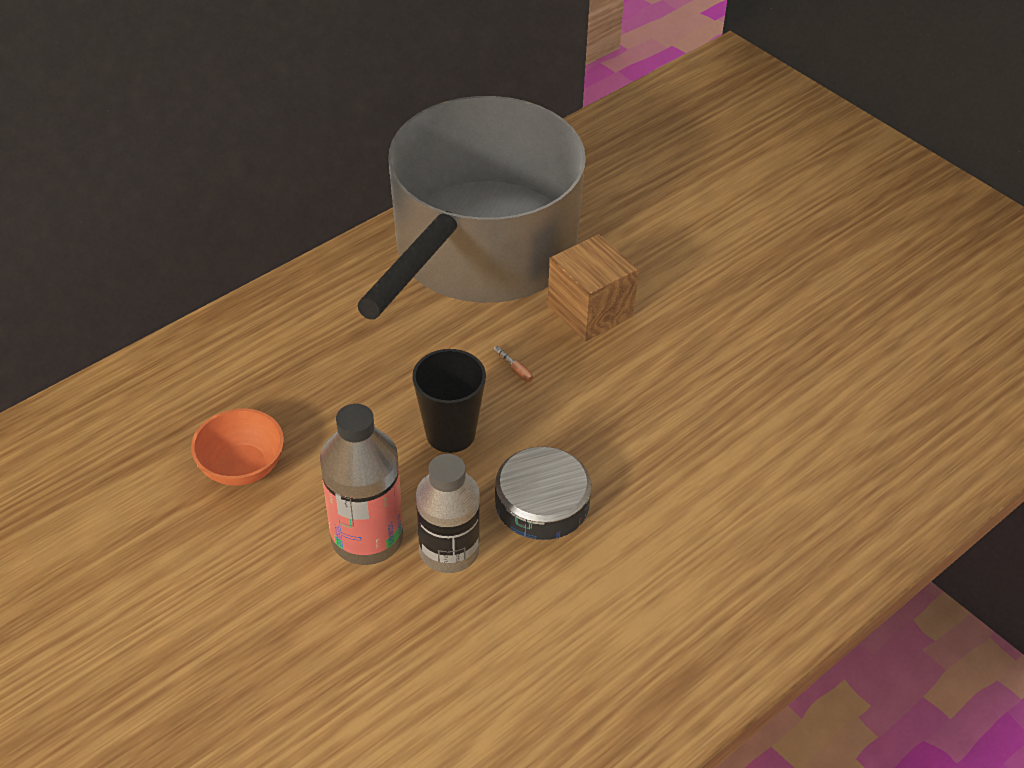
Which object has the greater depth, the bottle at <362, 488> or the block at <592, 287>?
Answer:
the block
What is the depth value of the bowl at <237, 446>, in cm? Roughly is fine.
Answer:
128 cm
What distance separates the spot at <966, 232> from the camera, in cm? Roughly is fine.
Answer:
151 cm
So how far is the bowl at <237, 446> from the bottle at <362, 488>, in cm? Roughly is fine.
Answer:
21 cm
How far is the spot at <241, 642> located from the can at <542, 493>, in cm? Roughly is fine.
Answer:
29 cm
